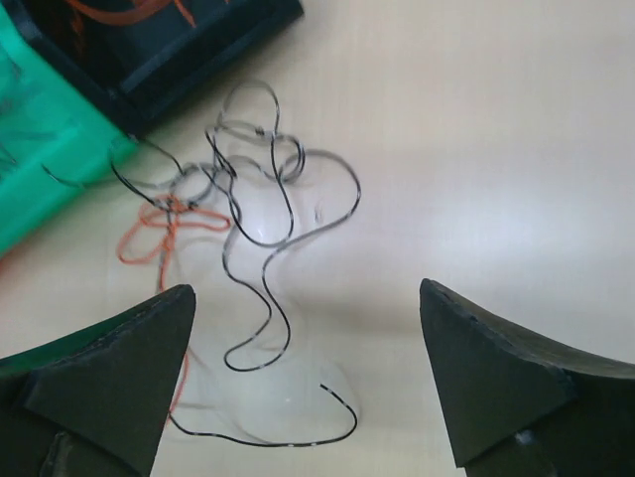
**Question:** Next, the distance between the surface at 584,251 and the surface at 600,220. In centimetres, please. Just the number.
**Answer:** 1.9

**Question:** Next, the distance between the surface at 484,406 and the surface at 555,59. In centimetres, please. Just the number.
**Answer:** 21.4

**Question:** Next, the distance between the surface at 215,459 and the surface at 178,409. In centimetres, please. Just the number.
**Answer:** 3.8

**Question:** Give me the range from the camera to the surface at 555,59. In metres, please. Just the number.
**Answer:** 0.219

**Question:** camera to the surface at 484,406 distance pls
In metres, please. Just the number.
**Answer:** 0.090

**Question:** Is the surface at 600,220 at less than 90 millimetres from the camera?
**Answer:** Nope.

